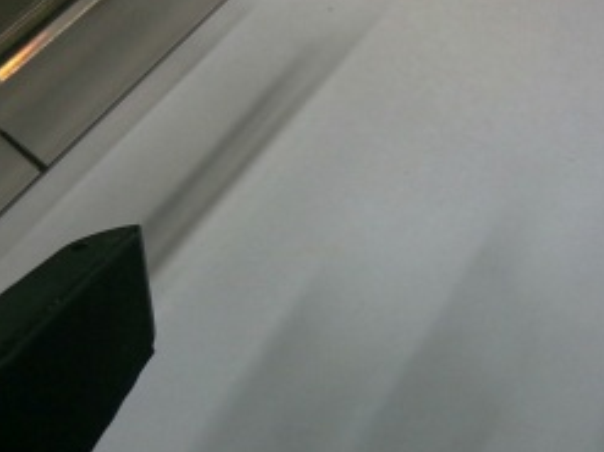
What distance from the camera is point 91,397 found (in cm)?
7.9

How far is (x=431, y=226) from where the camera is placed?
0.142m

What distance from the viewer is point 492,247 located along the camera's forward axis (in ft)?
0.449

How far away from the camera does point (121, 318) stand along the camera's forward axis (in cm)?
8.5

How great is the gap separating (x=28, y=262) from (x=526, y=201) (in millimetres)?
137

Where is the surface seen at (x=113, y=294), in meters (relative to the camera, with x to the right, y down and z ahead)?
(-0.028, 0.010, 0.084)

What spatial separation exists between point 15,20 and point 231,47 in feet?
0.216

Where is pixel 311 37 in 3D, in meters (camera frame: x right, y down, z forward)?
(0.004, -0.062, 0.173)

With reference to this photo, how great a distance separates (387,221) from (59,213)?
92 mm

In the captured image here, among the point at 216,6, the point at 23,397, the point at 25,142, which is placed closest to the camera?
the point at 23,397

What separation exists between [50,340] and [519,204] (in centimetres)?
11.7

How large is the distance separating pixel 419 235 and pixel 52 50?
9.5 cm

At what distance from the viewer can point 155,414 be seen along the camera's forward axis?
0.430ft

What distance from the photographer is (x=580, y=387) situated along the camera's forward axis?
120 millimetres

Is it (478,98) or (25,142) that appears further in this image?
(478,98)

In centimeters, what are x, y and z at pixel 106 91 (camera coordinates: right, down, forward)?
(-4.5, -3.2, 12.8)

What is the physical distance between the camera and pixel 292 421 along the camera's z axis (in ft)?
0.415

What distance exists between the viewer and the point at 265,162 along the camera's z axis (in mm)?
156

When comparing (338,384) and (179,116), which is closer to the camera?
(338,384)

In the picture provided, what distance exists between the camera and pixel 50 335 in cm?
7.0

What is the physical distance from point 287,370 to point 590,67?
5.07 inches

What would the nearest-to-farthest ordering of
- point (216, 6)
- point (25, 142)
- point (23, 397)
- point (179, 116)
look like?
point (23, 397) → point (25, 142) → point (216, 6) → point (179, 116)

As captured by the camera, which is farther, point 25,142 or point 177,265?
point 177,265
